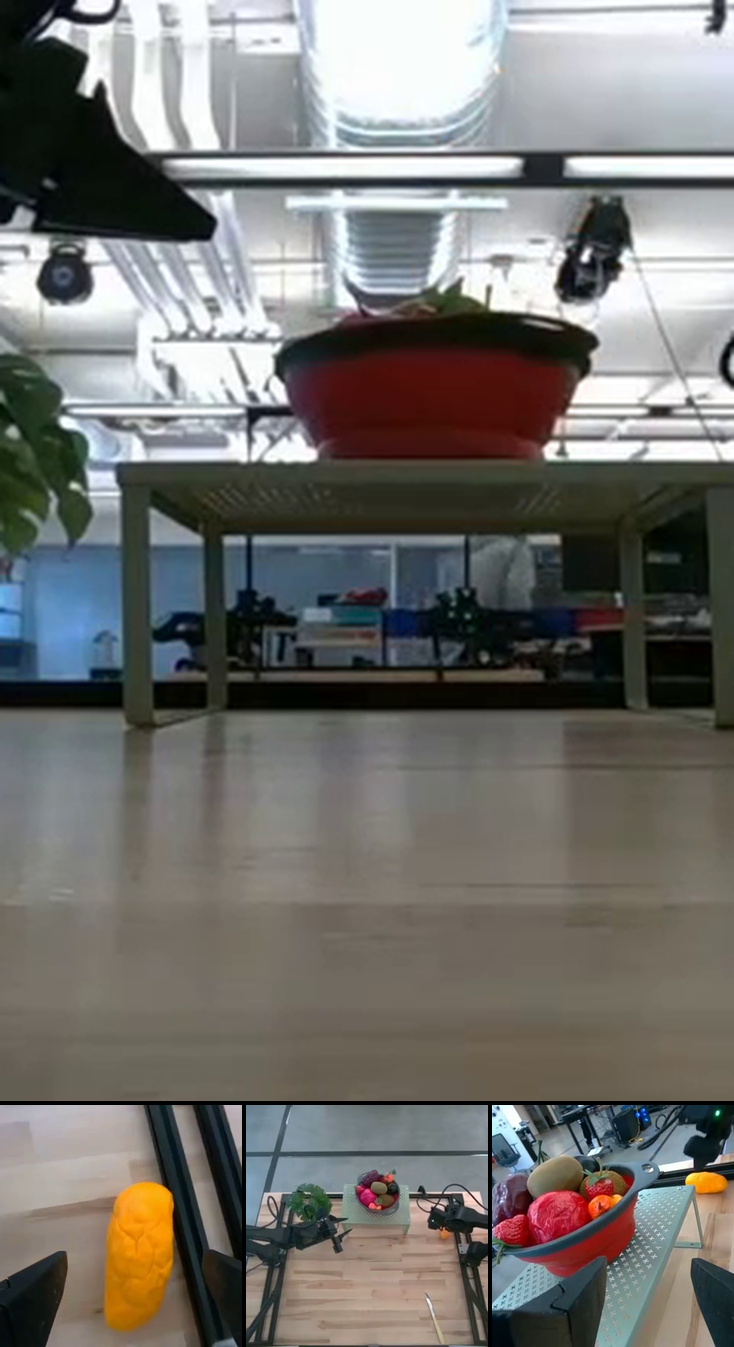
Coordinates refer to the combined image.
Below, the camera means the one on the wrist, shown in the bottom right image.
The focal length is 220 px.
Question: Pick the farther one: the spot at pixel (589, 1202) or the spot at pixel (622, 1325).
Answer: The spot at pixel (589, 1202).

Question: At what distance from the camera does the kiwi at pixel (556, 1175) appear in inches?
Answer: Approx. 10.1 in.

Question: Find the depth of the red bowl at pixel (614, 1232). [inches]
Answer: Approx. 9.5 in.

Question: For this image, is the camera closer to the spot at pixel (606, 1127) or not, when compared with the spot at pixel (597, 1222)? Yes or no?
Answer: No.

